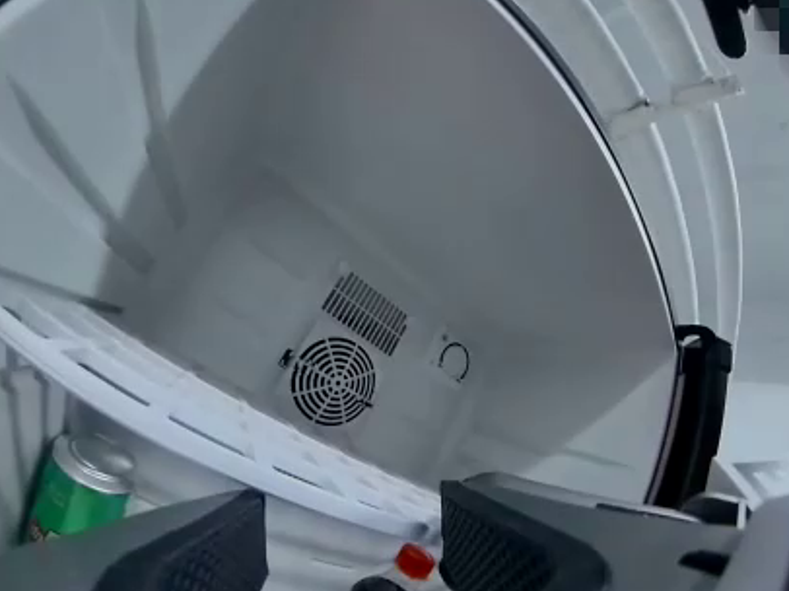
- required jaw opening for the round fan grille: 3 inches
- distance camera to the round fan grille: 10 inches
